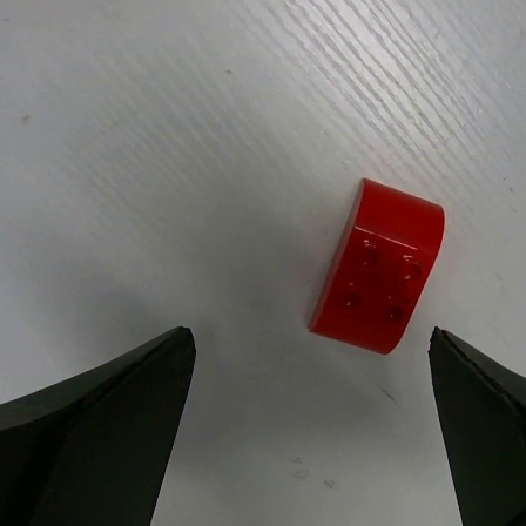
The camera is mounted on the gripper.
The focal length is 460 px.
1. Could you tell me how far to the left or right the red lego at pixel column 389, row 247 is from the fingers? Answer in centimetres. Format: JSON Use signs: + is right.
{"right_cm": 2.6}
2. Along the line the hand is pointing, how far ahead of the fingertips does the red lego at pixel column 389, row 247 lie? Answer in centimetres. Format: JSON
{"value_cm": 2.8}
